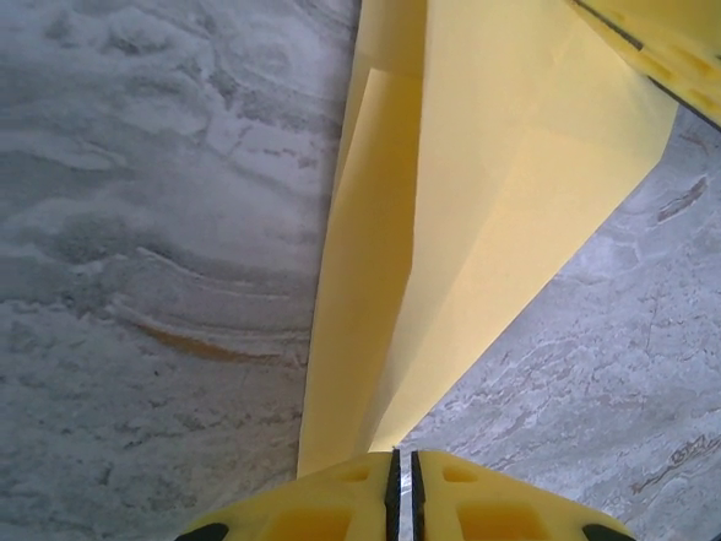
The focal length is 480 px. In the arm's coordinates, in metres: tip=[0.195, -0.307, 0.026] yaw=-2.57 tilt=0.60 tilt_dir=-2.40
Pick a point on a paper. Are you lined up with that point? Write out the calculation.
Paper: pixel (541, 129)
Spot straight below the gripper: (370, 440)
Gap right in the image ≈ 0.042 m
Gap up in the image ≈ 0.063 m
Image right, in the arm's axes = (cos(yaw), sin(yaw)) = (cos(-2.57), sin(-2.57)) = (-0.841, -0.541)
Image up, in the arm's axes = (-sin(yaw), cos(yaw)) = (0.541, -0.841)
Move = gap right × image right + gap up × image up = 0.042 × (-0.841, -0.541) + 0.063 × (0.541, -0.841) = (-0.001, -0.076) m
Target = tip + move = (0.195, -0.307) + (-0.001, -0.076) = (0.194, -0.383) m
Length of the move = √((-0.001)² + (-0.076)²) = 0.076 m
Lined up (within 0.02 m)? 0.076 ≥ 0.02, so no
